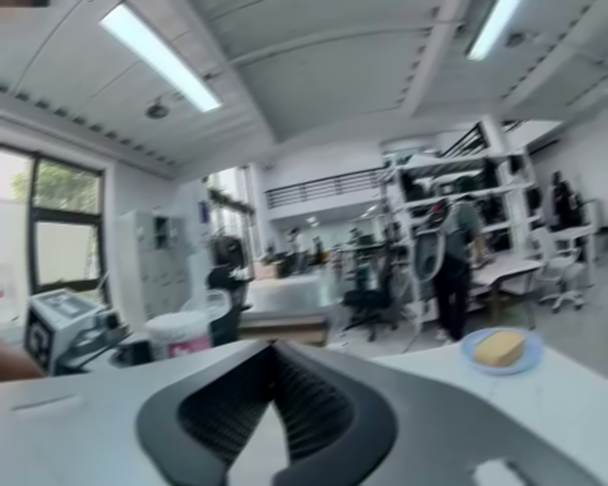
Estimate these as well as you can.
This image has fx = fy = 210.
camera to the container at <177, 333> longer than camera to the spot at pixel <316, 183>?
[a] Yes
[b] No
b
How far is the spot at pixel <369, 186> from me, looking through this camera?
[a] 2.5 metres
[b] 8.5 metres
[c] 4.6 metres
c
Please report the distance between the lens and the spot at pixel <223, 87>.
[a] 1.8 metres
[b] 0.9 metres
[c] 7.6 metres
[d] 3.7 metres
a
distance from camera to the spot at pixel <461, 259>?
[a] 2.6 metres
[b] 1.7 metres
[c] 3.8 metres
b
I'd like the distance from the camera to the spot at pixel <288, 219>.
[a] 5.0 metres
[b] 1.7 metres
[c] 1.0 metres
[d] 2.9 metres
a
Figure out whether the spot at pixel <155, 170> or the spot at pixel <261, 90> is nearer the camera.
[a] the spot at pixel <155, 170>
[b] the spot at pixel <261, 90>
b
